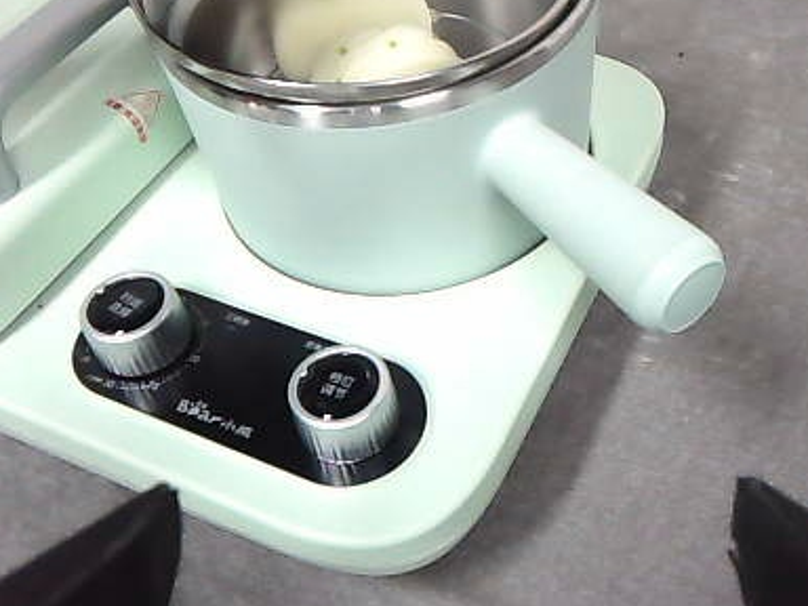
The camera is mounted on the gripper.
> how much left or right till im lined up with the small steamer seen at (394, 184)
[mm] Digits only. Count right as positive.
-19
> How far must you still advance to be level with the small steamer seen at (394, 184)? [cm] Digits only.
19.3
